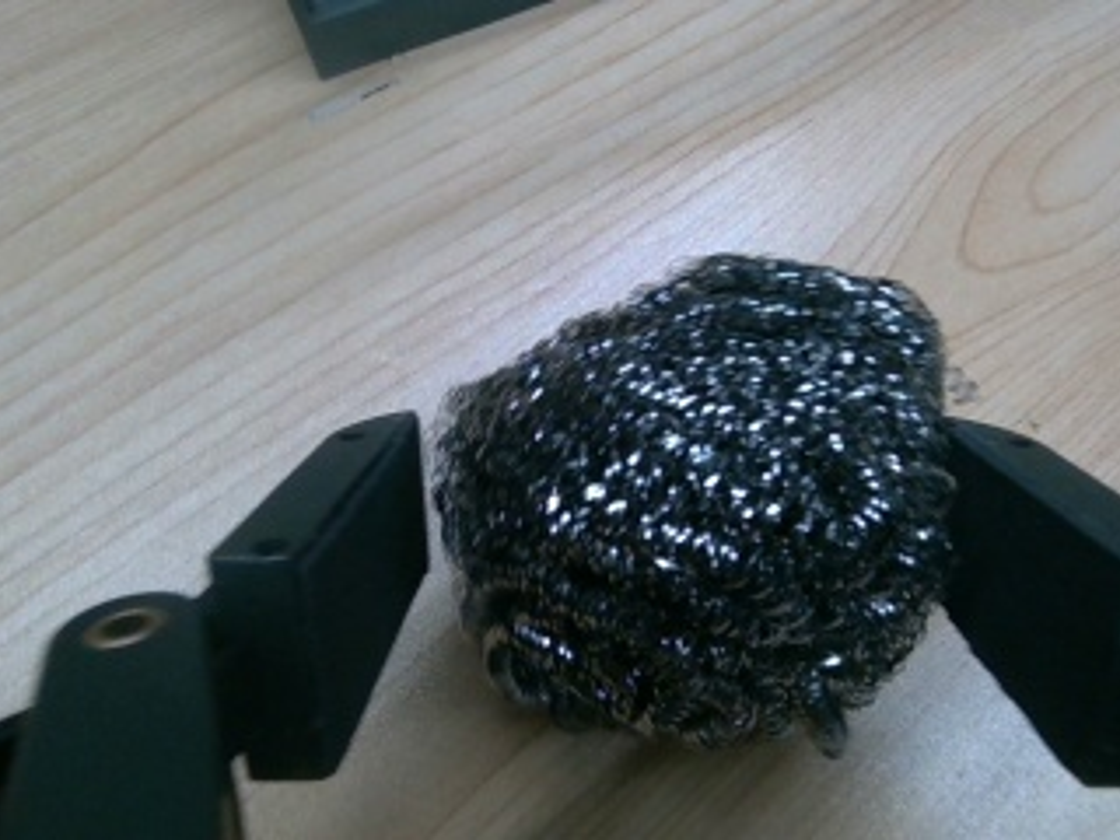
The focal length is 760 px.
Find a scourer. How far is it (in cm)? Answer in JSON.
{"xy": [698, 481], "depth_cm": 7.6}
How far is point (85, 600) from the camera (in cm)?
11.5
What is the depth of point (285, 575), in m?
0.062
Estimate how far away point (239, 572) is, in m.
0.062
